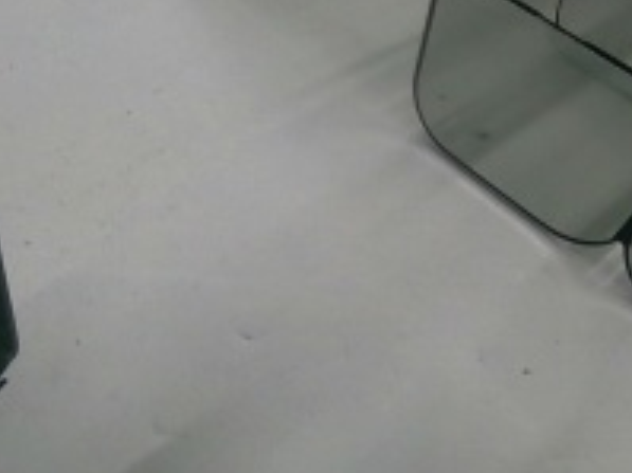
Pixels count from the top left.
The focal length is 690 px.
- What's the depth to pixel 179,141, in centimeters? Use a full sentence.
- Judging by eye, pixel 179,141 is 16.4 cm from the camera.
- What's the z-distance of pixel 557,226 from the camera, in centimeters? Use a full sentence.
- Pixel 557,226 lies at roughly 15.8 cm from the camera.
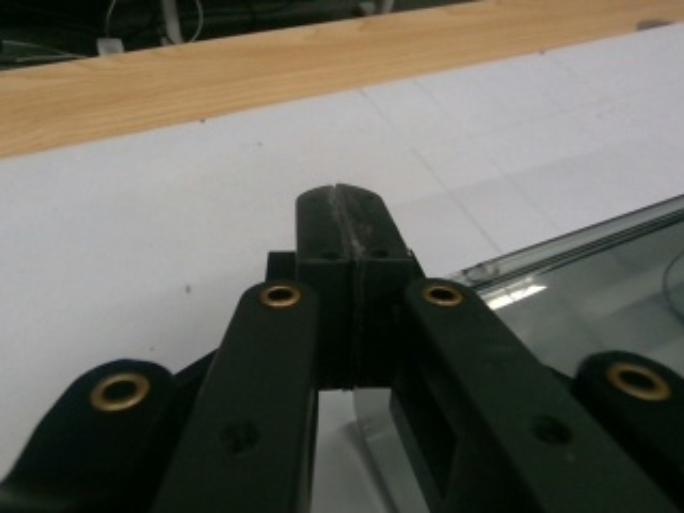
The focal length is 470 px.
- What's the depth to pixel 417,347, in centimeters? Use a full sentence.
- Judging by eye, pixel 417,347 is 7.3 cm from the camera.
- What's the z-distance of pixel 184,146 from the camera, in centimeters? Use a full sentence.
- Pixel 184,146 lies at roughly 19.3 cm from the camera.
